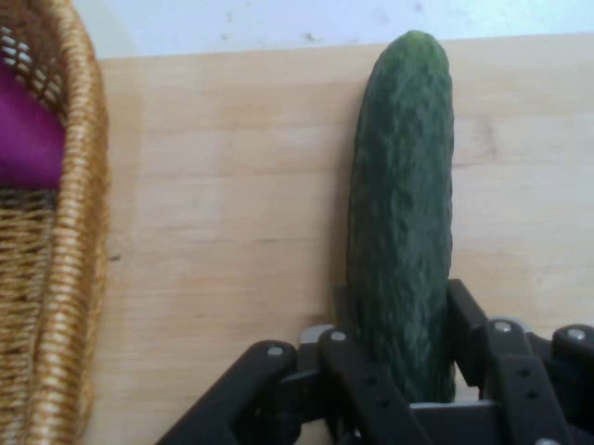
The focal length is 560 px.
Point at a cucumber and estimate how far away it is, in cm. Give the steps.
Position in the image: (399, 257)
Edges: (348, 217), (451, 216)
Size in the image = √((451 - 348)² + (217 - 216)²) = 103 px
True size ≈ 3.3 cm
Distance from the camera = focal length × true size / size in the image = 560 × 3.3 / 103 = 17.9 cm
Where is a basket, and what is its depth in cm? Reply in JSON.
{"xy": [57, 359], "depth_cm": 14.7}
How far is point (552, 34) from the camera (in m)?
0.273
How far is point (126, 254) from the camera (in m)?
0.237
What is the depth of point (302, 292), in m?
0.227
